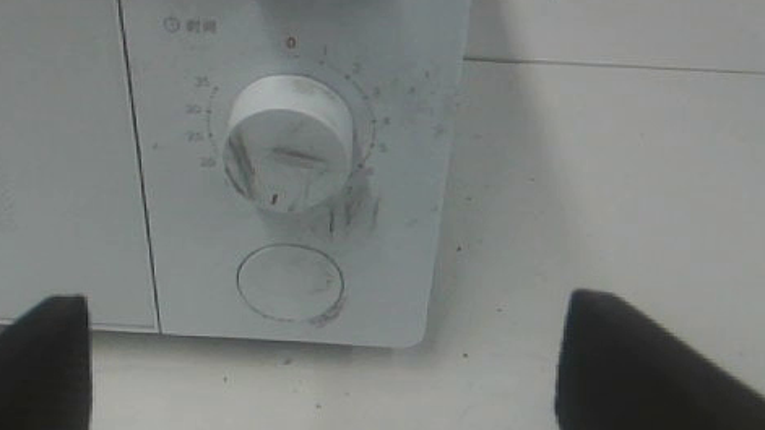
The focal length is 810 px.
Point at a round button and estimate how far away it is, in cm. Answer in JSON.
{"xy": [288, 281], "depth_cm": 27.3}
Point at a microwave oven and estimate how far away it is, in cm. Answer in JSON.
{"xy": [137, 30], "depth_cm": 22.5}
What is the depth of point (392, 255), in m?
0.264
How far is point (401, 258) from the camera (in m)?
0.265
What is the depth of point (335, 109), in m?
0.225
